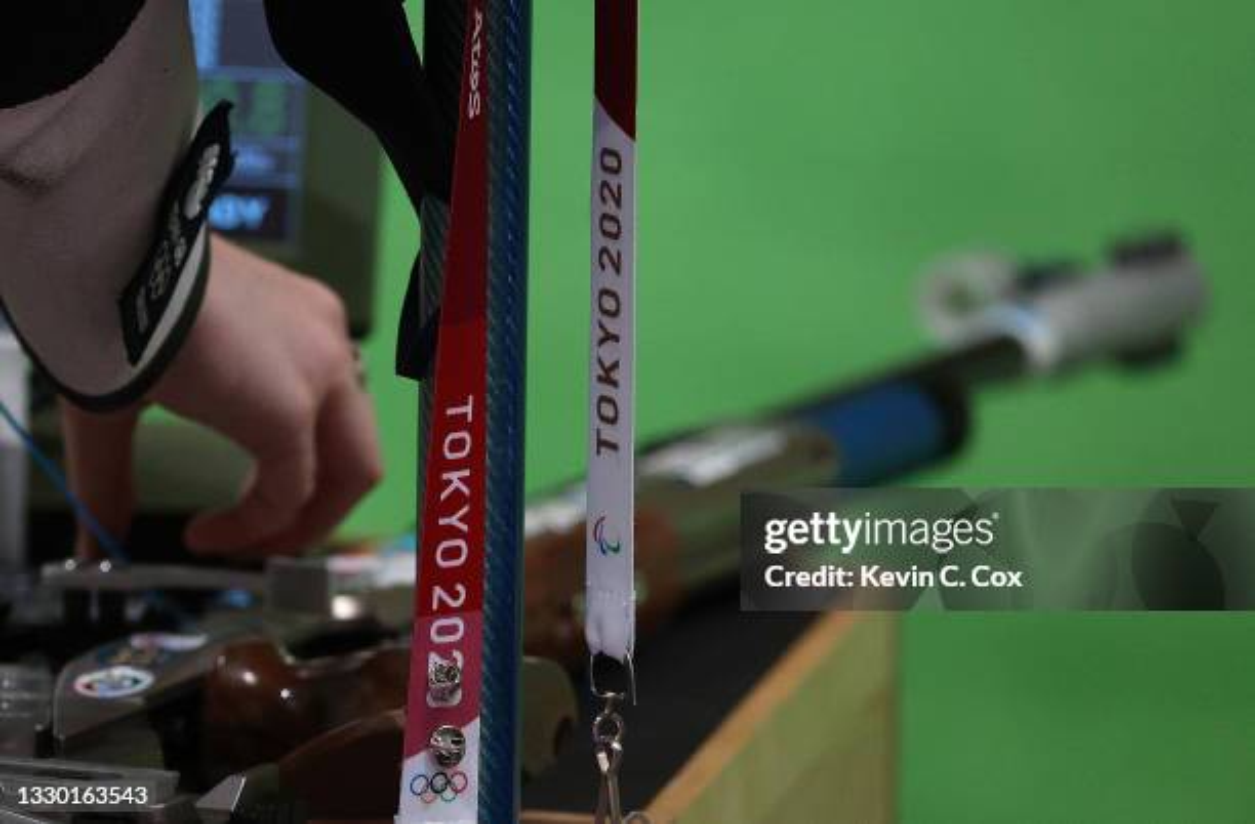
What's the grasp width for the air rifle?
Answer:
About 0.06 metres.
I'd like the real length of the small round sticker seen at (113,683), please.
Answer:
About 0.04 metres.
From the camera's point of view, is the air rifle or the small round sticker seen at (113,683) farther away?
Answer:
The air rifle.
